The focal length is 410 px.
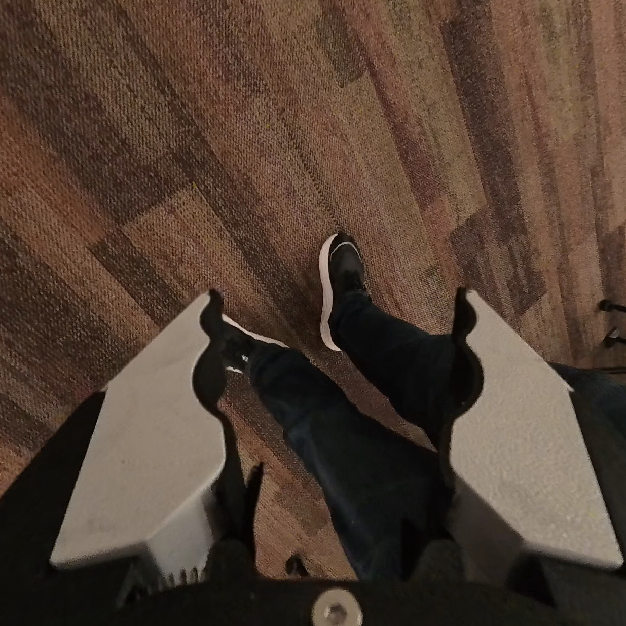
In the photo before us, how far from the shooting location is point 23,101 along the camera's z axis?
76.5 cm

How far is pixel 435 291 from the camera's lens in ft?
4.271

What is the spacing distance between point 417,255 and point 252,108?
60.9 cm

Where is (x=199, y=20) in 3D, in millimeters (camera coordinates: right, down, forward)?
(-213, -565, 845)

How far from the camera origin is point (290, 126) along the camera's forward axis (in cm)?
97.1

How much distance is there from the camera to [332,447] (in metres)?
0.619

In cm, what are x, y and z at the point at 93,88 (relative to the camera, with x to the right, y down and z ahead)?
(-39.4, -40.5, 80.1)

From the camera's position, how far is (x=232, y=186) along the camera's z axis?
0.952m

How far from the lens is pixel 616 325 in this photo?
1855 mm

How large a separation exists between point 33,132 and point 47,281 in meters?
0.267

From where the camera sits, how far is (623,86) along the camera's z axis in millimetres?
1426

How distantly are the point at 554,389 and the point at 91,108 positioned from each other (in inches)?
36.97

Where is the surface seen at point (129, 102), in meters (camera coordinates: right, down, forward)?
(-0.343, -0.396, 0.830)

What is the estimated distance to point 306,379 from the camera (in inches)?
32.60

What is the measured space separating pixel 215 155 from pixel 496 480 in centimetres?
95.8

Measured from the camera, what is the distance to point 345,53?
3.223 feet
